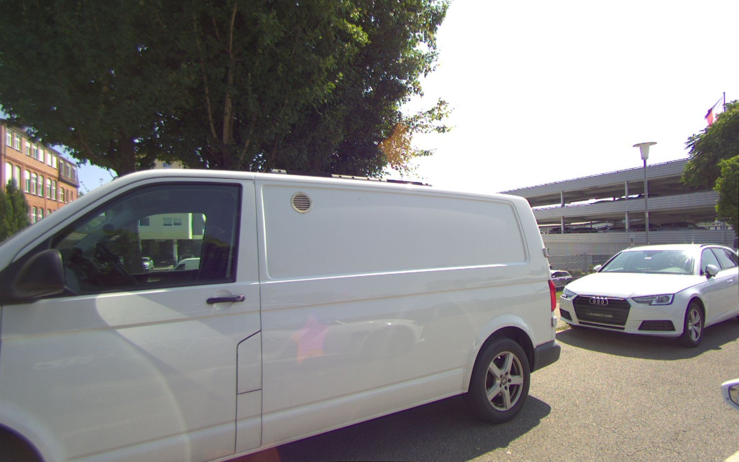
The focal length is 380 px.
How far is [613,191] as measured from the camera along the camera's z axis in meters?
48.0

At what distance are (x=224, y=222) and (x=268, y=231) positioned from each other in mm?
272

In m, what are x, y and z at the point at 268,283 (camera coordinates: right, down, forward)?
(-0.64, 0.30, 2.33)

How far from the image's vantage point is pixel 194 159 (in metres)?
5.91

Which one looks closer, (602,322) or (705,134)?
(602,322)

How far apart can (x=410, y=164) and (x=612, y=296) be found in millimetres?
4141

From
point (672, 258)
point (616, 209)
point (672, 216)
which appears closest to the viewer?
point (672, 258)

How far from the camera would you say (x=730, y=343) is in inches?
236

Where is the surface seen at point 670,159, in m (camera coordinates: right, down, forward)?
(27.84, -6.63, 35.41)

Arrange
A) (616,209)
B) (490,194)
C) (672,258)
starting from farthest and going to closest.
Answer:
(490,194), (616,209), (672,258)

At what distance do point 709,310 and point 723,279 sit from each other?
102 centimetres

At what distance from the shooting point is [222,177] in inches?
233

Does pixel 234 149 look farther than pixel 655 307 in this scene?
Yes

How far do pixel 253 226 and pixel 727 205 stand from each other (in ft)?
82.9

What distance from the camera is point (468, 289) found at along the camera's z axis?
3.13 metres

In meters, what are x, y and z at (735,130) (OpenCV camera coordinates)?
(26.30, -7.17, 27.45)

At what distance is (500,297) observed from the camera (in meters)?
3.29

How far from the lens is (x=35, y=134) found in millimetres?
5084

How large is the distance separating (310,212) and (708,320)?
676 cm

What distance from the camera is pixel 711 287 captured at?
6.07 m

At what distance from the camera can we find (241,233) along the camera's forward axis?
2337 millimetres

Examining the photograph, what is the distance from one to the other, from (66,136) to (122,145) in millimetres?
602
